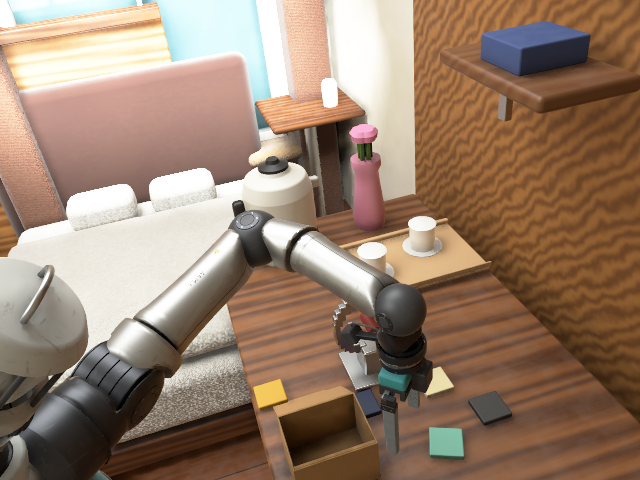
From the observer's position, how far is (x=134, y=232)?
2.34m

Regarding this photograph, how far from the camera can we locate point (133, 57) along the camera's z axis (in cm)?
252.3

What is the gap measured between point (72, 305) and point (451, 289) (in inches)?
41.48

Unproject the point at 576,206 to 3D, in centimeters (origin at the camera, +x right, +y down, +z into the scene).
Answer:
(56.9, -7.4, 124.2)

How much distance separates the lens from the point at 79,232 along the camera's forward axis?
2.39 m

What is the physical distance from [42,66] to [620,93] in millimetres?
2330

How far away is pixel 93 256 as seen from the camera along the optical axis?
7.273 feet

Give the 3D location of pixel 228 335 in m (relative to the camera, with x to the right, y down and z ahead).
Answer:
(-0.292, 0.305, 1.787)

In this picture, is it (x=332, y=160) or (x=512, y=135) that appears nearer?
(x=512, y=135)

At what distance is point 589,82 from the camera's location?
3.026 ft

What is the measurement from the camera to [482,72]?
1.03 meters

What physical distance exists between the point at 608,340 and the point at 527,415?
317 mm

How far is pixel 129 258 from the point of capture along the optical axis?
2177 millimetres

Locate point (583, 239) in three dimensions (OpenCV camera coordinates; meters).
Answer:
(0.587, -0.001, 1.247)

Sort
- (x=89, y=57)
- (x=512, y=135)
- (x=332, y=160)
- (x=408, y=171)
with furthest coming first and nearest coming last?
(x=332, y=160), (x=89, y=57), (x=408, y=171), (x=512, y=135)

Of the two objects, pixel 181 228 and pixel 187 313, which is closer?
pixel 187 313

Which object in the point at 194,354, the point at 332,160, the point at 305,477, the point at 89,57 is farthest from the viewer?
the point at 332,160

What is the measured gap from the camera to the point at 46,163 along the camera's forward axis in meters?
2.59

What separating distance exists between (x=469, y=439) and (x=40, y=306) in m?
0.83

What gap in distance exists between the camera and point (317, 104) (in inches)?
106.01

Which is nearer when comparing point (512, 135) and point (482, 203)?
point (512, 135)

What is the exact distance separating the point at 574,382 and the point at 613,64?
623 millimetres

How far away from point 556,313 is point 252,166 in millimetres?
1845
